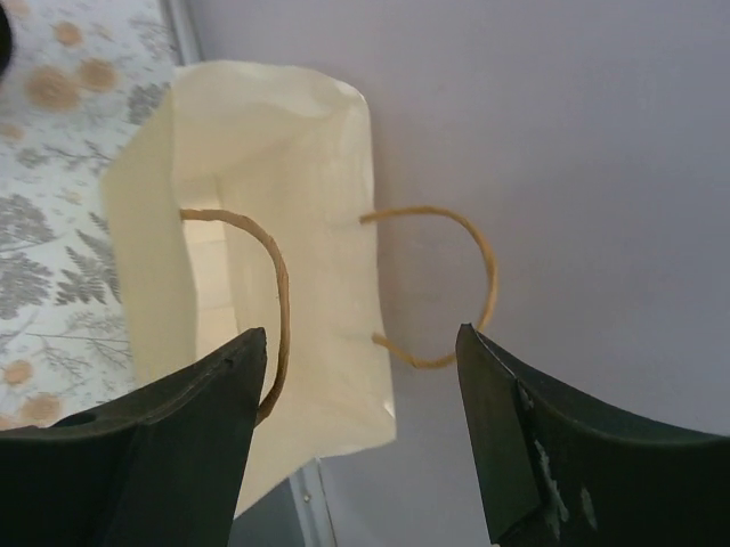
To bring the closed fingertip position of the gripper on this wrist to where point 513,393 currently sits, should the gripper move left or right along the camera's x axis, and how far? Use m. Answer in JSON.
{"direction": "right", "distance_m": 0.032}

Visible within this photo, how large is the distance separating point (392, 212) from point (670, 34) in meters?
0.185

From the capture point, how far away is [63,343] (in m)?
0.403

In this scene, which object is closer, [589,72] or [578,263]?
[589,72]

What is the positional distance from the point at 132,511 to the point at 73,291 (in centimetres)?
41.4

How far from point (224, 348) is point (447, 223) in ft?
0.686

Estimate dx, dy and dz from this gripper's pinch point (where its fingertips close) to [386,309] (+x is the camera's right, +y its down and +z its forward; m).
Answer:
(0.019, 0.007, 0.234)

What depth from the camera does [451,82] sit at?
0.261m

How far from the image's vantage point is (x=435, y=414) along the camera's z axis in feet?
1.163

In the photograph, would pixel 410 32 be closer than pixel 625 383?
No

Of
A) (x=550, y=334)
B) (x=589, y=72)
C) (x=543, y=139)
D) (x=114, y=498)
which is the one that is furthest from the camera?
(x=550, y=334)

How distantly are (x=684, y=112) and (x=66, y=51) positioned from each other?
47.6cm

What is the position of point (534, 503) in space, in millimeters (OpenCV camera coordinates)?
(31, 41, 81)

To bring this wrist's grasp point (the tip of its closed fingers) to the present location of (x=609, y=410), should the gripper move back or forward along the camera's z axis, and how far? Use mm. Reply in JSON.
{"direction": "back", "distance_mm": 68}

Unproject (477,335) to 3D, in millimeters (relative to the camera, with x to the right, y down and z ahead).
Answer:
(33, 17, 132)

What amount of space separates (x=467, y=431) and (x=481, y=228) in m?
0.153

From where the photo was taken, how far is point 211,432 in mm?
96

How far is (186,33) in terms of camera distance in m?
0.469

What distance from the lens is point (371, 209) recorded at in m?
0.351

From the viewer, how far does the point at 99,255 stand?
418 millimetres

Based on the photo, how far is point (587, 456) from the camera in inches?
2.42

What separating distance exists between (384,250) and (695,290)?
0.211m

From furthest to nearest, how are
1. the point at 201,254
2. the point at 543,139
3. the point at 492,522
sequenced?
the point at 201,254 > the point at 543,139 > the point at 492,522

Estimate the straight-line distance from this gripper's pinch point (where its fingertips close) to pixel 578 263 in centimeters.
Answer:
14.8

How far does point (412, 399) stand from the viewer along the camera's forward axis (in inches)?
14.61

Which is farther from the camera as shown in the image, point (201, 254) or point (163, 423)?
point (201, 254)

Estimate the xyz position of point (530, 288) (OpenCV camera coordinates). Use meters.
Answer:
(0.098, 0.006, 0.264)
